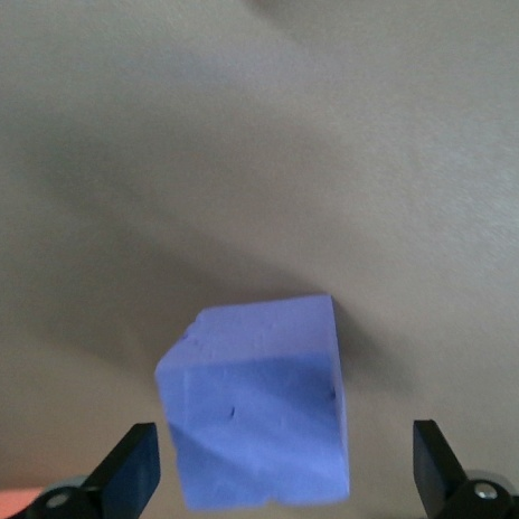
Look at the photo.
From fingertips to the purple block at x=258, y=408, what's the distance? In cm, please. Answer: Something like 3.1 centimetres.
